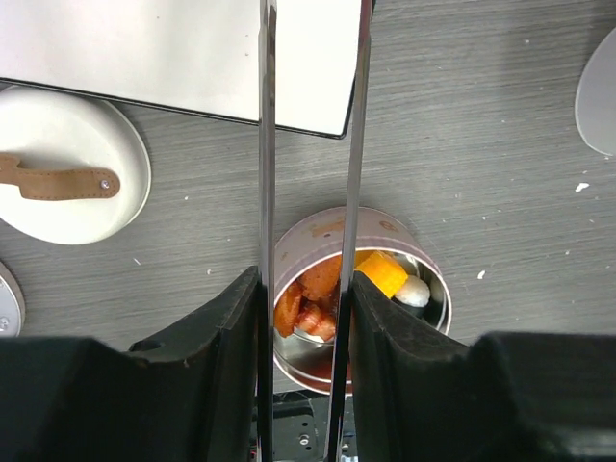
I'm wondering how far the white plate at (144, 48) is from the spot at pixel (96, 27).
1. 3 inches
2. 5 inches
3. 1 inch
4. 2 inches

3.

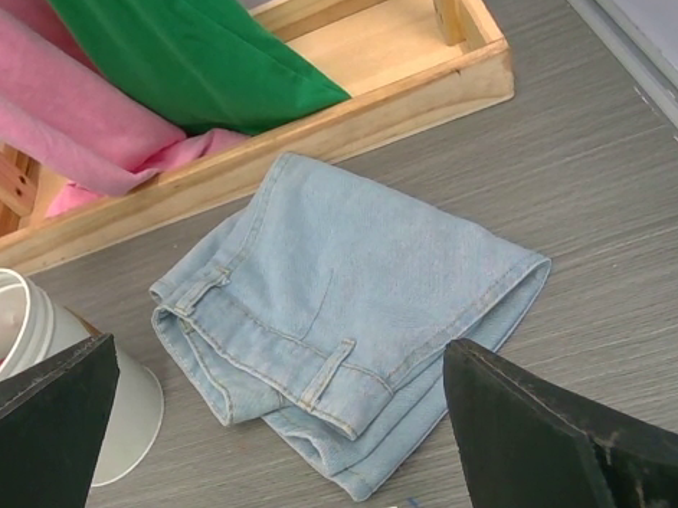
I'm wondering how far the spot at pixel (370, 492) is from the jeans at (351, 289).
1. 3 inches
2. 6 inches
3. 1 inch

2.

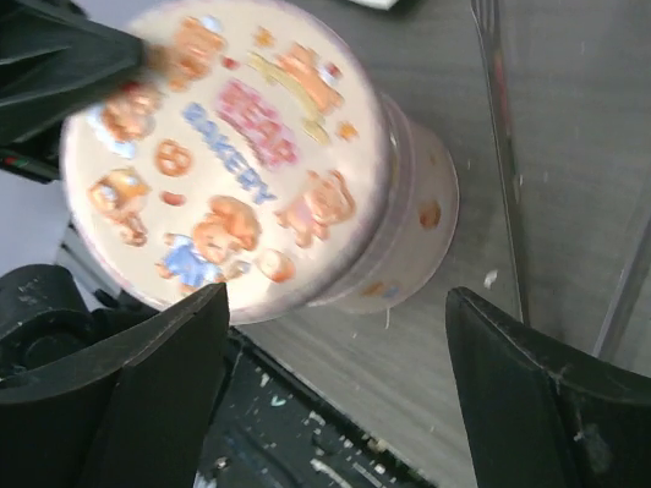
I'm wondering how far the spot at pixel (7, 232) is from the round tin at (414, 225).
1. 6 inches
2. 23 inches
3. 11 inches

2.

